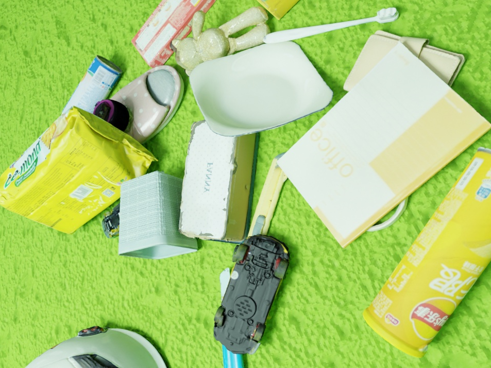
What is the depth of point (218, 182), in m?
0.631
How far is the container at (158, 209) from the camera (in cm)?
69.8
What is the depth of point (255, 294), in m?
0.591
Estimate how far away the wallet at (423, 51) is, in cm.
56.0
